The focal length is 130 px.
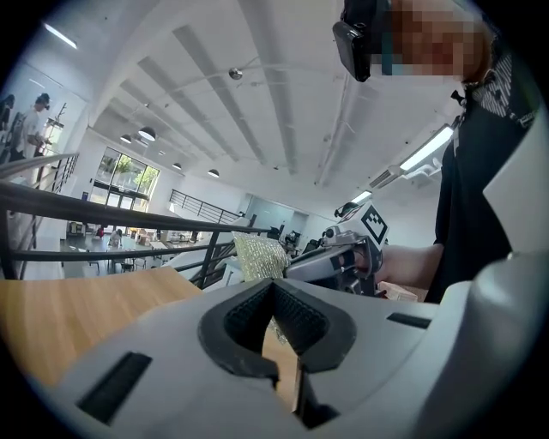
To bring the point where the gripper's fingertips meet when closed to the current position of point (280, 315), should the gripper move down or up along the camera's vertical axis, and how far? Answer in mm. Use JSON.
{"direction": "down", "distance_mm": 26}

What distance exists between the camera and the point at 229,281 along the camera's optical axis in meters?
1.110

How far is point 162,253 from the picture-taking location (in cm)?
66.6

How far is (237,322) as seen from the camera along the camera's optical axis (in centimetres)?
6.1

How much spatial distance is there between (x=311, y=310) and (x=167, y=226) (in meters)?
0.824

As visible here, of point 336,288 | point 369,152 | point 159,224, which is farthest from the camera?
point 369,152

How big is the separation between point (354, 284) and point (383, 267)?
0.093m

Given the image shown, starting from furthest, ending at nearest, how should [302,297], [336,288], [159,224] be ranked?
[159,224], [336,288], [302,297]

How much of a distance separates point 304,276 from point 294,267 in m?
0.017

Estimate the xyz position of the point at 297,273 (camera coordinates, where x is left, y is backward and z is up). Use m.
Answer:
(-0.030, -0.153, -0.070)

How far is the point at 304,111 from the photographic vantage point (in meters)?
1.919

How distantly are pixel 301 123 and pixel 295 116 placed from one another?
0.617 ft

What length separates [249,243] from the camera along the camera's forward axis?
0.492 ft

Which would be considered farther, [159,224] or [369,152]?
[369,152]

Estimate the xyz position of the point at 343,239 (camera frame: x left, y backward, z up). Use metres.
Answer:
(-0.110, -0.186, -0.034)

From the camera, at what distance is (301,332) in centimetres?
6.8

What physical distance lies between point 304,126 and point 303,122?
107 millimetres

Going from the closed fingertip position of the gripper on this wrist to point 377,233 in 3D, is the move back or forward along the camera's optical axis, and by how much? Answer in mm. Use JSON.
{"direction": "forward", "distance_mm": 60}

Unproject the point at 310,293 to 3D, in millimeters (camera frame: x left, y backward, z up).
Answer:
(-25, -79, -51)

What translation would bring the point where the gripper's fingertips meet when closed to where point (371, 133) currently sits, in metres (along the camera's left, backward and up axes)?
(-1.726, -1.618, 1.566)

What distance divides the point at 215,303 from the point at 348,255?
169 millimetres

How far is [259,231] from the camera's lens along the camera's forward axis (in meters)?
2.283

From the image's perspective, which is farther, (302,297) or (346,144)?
(346,144)

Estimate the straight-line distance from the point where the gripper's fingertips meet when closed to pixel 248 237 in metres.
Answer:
0.066

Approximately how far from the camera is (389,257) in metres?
0.194

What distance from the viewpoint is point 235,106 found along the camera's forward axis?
2127 millimetres

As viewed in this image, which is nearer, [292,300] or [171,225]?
[292,300]
